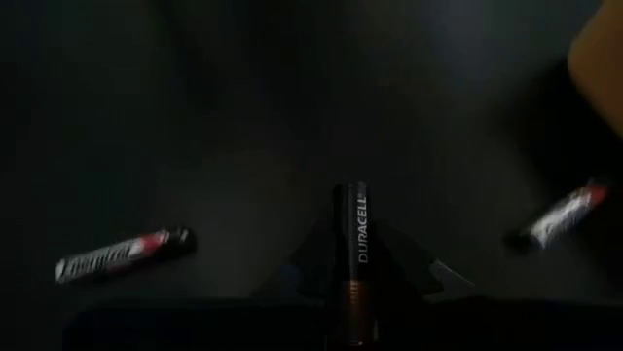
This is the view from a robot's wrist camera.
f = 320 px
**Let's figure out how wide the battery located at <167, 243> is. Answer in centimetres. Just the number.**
1.0

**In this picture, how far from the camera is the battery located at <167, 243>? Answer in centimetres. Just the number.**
11.9

